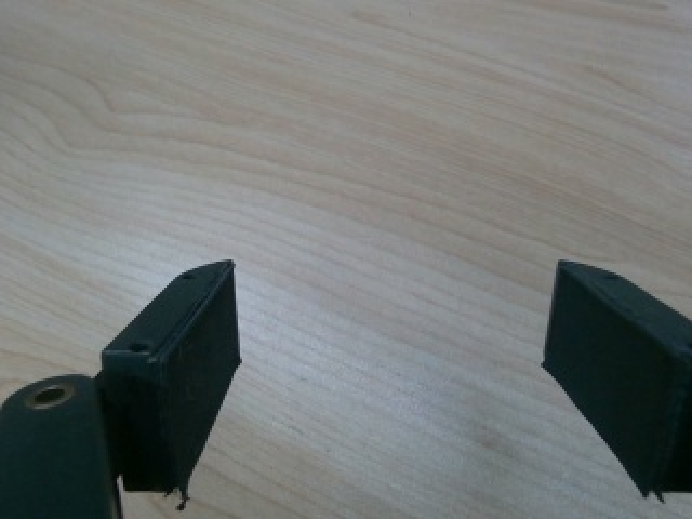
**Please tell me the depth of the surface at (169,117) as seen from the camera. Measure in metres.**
Estimated at 0.21 m.

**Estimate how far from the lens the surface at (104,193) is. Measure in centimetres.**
Approximately 19 cm.

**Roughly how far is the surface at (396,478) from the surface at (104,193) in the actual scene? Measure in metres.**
The distance is about 0.16 m.

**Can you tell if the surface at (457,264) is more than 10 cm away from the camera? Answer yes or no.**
yes

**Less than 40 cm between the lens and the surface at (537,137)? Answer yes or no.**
yes

